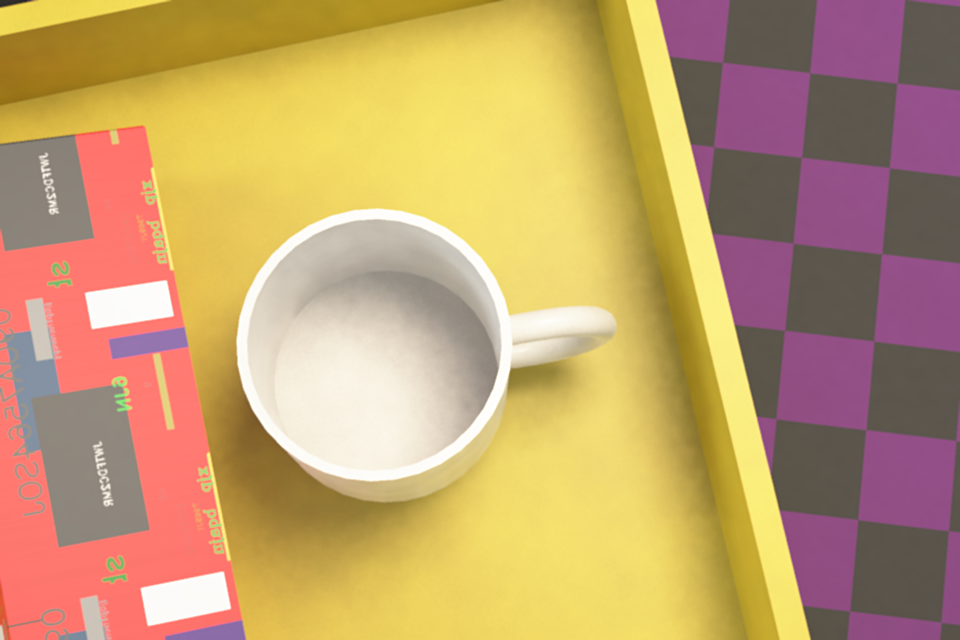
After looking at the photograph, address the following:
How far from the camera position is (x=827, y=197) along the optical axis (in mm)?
719

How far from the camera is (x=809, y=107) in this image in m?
0.72

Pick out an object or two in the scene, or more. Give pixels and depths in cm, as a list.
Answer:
- mug (390, 352): 70.2 cm

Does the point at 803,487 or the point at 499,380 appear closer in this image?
the point at 499,380

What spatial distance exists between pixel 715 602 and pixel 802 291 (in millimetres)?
117

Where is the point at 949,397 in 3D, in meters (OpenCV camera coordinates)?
(0.169, 0.028, 0.707)

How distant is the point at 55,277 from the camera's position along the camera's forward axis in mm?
632

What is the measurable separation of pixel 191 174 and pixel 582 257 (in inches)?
5.73

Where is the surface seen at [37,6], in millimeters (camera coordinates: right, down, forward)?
(-147, -104, 652)

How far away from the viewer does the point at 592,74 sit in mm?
723

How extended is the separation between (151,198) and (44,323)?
0.06 meters

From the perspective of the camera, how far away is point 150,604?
0.62 m

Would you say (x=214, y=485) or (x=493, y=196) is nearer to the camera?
(x=214, y=485)

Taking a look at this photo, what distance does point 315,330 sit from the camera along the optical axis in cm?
70.3

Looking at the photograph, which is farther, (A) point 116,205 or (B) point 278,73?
(B) point 278,73

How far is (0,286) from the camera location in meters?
0.63

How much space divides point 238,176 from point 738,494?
0.22 m

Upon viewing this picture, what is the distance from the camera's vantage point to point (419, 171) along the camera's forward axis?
71.7 cm
